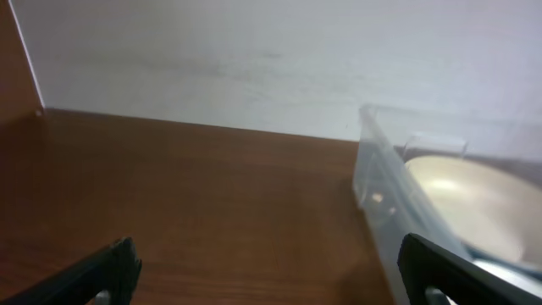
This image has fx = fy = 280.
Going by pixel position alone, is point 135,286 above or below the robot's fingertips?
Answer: Point 135,286 appears below the robot's fingertips in the shot.
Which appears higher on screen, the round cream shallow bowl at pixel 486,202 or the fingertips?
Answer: The round cream shallow bowl at pixel 486,202 is higher in the image.
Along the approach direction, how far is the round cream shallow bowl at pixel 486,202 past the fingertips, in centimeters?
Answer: About 24.5 centimeters.
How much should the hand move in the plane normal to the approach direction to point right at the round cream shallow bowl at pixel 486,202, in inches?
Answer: Move 12.0 inches right and 6.3 inches down.
